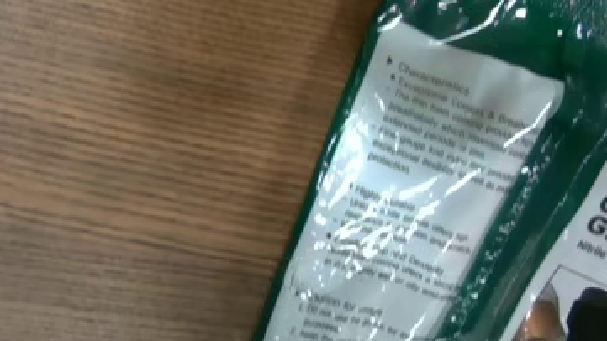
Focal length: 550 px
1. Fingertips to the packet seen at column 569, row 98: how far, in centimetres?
10.5
